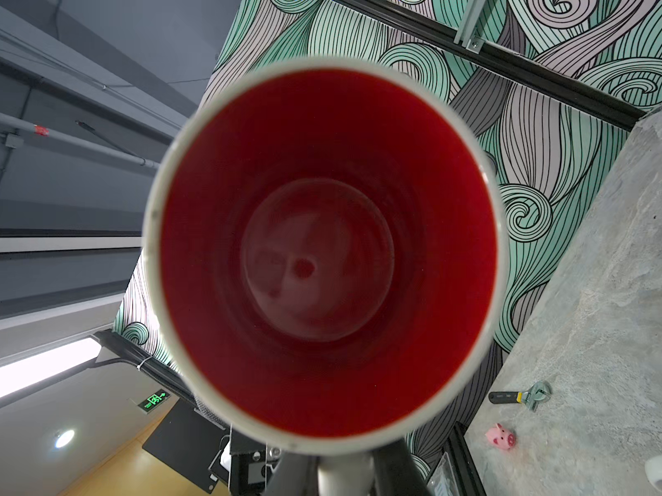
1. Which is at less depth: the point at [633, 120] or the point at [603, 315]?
The point at [603, 315], it seems.
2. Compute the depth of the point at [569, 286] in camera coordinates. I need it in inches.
19.3 in or so.
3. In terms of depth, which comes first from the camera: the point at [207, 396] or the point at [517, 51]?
The point at [207, 396].
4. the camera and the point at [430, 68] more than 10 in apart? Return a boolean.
true
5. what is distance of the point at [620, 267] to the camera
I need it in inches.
Somewhere near 15.9 in.
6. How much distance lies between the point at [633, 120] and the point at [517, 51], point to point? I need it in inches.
About 10.3 in, straight-line.
